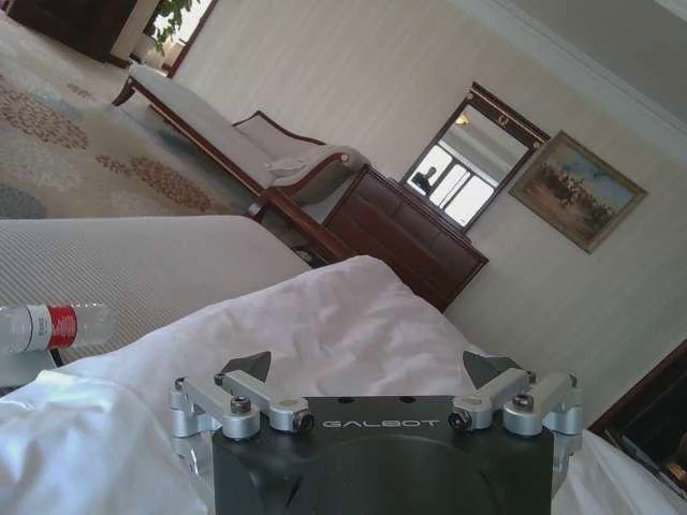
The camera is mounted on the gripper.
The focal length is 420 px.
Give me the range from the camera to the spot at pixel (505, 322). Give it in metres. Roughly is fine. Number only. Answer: 3.5
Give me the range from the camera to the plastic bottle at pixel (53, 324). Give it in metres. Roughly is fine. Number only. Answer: 0.6
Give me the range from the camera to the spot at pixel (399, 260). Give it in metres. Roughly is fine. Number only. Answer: 3.1
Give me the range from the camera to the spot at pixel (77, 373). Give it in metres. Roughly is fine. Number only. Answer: 0.4
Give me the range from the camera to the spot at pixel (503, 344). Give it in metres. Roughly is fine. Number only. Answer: 3.5
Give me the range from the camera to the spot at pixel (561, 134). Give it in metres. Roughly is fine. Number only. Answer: 3.2
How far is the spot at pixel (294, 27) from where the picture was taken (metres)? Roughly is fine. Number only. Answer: 3.6
